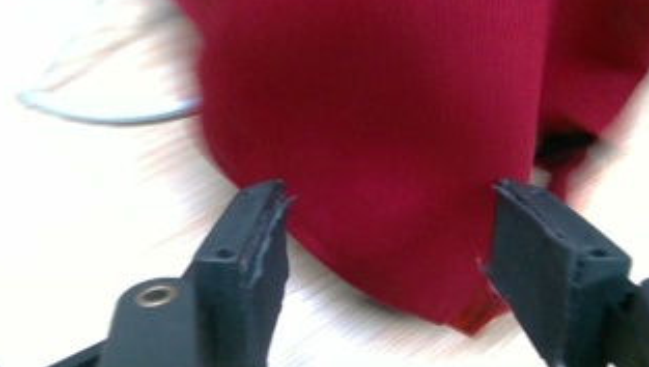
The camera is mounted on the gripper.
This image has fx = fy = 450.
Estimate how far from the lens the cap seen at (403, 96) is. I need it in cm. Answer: 11.9cm
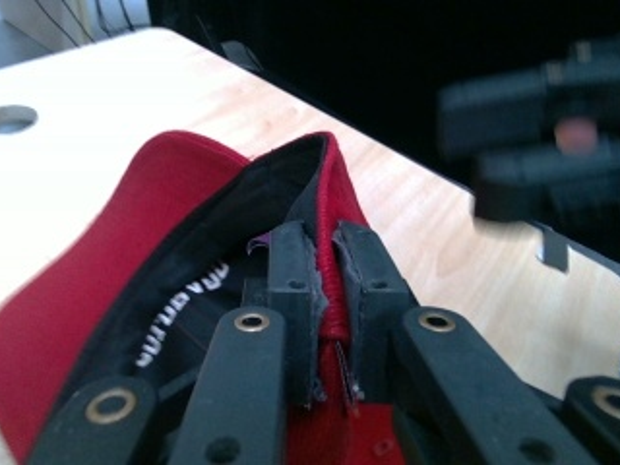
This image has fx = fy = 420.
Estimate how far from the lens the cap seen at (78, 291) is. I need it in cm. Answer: 24.0cm
